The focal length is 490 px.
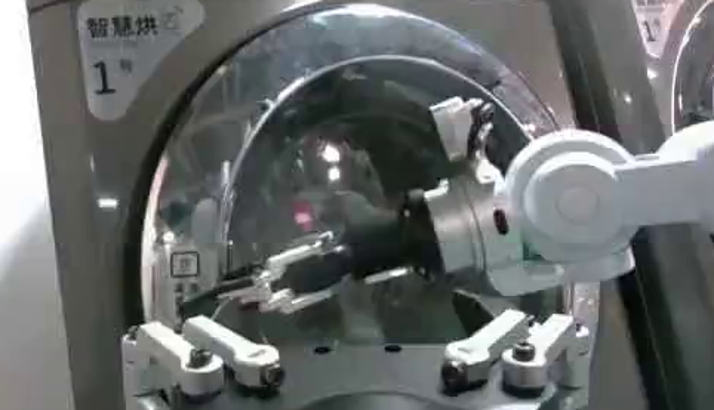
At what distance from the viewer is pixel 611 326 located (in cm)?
61.5

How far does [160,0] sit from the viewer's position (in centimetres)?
47.6

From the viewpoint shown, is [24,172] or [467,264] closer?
[467,264]

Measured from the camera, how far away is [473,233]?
14.25 inches

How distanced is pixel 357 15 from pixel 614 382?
1.708ft

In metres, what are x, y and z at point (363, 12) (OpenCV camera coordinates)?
(0.007, -0.222, 0.554)

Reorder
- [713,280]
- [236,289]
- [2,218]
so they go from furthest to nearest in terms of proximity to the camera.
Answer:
1. [2,218]
2. [713,280]
3. [236,289]

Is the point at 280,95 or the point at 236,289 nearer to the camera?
the point at 236,289

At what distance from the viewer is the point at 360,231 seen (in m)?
0.379

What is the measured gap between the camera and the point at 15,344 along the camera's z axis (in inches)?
43.83

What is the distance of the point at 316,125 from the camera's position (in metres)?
0.540

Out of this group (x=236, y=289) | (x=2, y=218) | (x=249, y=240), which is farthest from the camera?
(x=2, y=218)

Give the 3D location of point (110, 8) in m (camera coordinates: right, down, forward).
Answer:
(-0.245, -0.195, 0.459)

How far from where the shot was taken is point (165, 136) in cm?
45.7

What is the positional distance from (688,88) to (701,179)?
21.46 inches

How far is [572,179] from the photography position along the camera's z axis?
1.115 feet

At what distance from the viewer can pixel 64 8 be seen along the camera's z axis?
0.452 meters

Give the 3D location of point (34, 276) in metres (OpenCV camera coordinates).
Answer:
(-0.792, 0.175, 1.151)

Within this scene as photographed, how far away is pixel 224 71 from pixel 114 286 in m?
0.229

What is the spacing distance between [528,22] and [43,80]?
60.6cm

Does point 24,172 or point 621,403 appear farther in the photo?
point 24,172

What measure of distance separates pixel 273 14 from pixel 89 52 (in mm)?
192

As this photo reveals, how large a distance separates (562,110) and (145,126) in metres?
0.537
